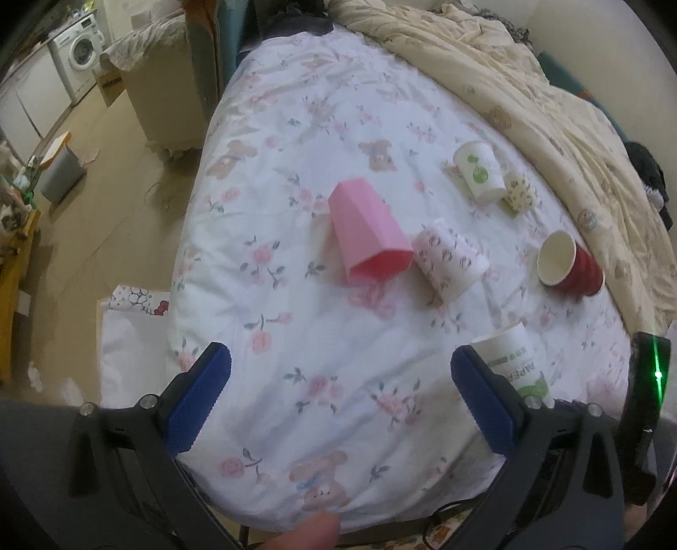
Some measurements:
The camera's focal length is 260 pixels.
**What is the distance between the camera and the spot at [414, 420] in cm?**
21 cm

**Can you measure the spot at [521, 150] to the spot at [416, 58] in cm?**
35 cm

**Tell me how far it is between the spot at [414, 420] and the spot at [183, 402]. (in cm)**
21 cm

